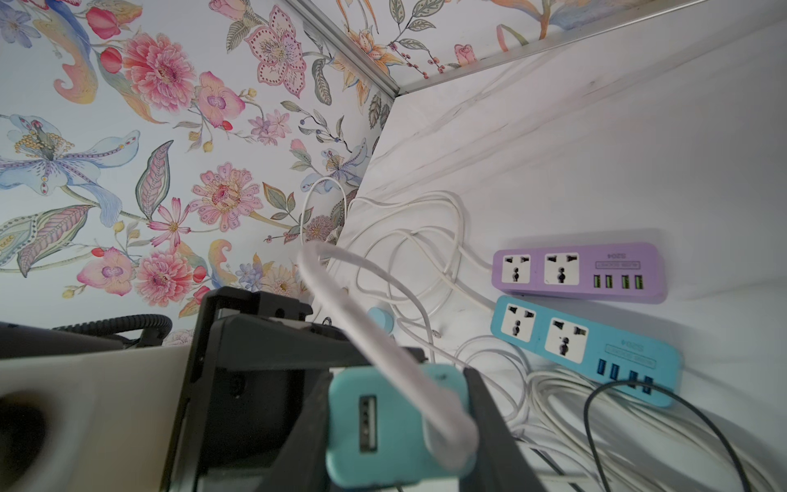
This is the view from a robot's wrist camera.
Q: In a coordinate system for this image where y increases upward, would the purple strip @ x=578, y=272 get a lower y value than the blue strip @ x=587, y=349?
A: no
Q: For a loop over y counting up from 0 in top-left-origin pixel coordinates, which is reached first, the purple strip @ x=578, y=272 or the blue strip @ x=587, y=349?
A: the purple strip
